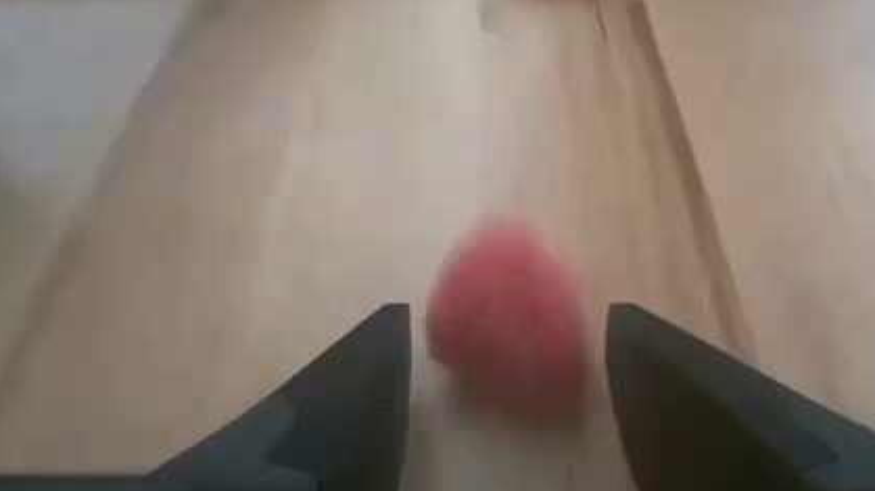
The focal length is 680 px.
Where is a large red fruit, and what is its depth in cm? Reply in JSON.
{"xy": [504, 308], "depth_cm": 11.5}
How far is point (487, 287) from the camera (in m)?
0.117
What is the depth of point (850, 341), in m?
0.113
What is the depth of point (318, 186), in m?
0.153
